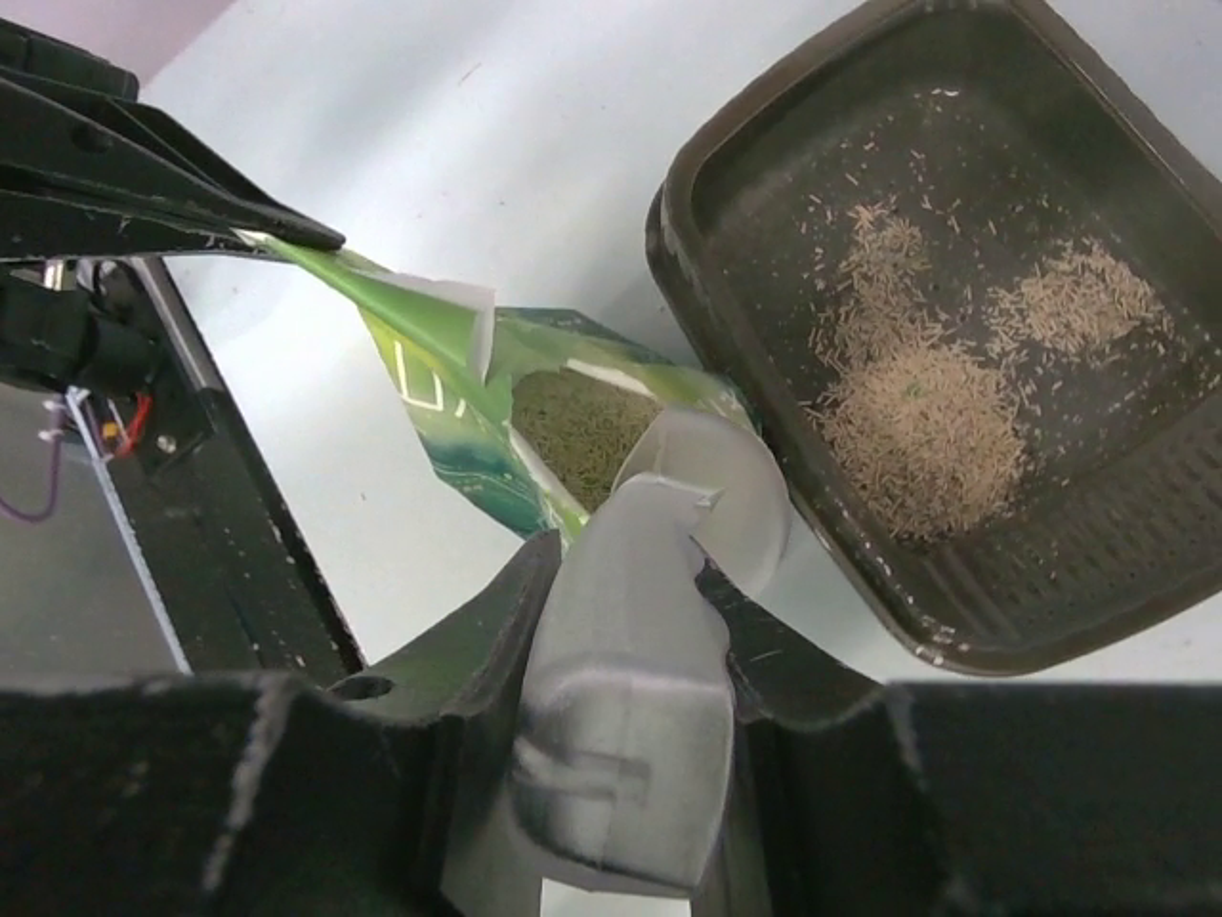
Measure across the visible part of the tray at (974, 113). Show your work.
Physical size ≈ 34.2 cm
Edge pixels: (812, 41), (1180, 610)
Size in the image = √((1180 - 812)² + (610 - 41)²) = 678 px
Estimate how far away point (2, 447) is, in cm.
67.6
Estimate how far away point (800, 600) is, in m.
0.464
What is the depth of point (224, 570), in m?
0.585
